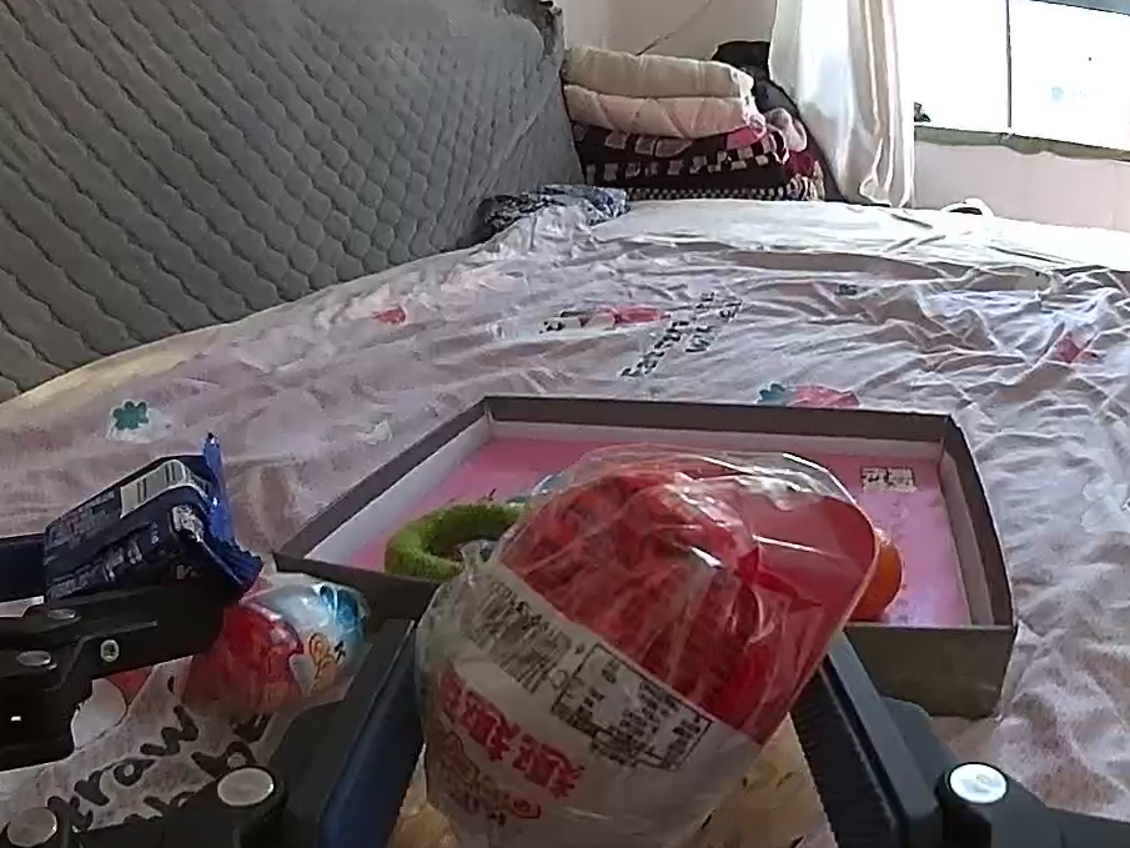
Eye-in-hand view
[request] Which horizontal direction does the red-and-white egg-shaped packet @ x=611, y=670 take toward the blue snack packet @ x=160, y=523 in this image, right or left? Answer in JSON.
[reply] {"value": "left"}
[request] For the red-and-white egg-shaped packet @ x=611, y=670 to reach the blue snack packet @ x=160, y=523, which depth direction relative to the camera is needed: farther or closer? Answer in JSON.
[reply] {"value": "farther"}
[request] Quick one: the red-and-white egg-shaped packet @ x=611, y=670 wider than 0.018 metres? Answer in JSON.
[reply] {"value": true}
